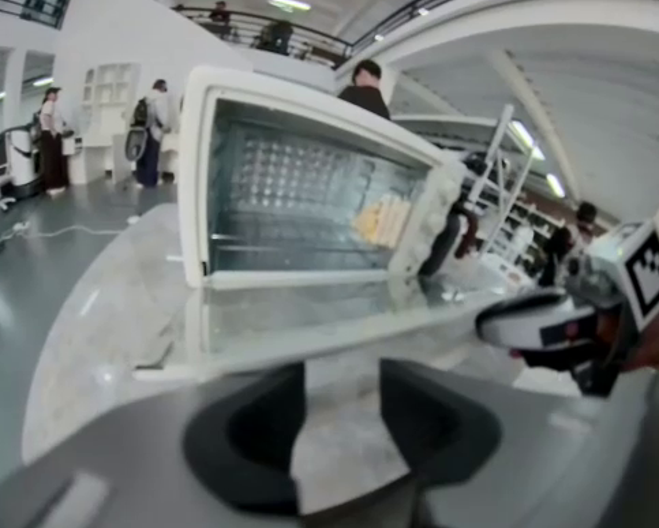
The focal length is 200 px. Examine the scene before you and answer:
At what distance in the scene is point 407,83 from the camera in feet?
8.318

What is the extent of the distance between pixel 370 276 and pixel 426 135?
2696 millimetres

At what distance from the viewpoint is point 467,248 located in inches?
15.83

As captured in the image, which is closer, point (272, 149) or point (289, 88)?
point (289, 88)

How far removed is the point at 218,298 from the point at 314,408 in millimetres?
177

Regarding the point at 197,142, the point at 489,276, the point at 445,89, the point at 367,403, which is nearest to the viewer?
the point at 197,142

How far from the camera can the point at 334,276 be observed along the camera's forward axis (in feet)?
1.139

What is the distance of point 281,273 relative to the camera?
1.004 feet

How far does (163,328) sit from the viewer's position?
201 millimetres

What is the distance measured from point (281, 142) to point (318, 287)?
1.038 ft

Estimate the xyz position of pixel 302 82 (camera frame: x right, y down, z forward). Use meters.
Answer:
(-0.612, -3.805, 3.437)

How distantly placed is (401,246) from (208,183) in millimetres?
320

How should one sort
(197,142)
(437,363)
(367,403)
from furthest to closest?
(437,363)
(367,403)
(197,142)

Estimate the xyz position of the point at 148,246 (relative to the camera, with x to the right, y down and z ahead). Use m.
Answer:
(-0.339, -0.032, 0.313)

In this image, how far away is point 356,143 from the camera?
27.3 centimetres

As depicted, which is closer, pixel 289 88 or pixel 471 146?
pixel 289 88

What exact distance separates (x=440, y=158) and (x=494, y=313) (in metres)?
0.243

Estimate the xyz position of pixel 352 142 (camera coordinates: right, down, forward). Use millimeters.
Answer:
(32, -177, 270)

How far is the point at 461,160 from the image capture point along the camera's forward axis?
1417mm

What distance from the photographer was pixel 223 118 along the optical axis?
0.687ft

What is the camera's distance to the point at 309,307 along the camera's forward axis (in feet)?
0.947

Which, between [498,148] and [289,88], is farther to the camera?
[498,148]

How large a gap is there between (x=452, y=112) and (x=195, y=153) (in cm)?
459.1
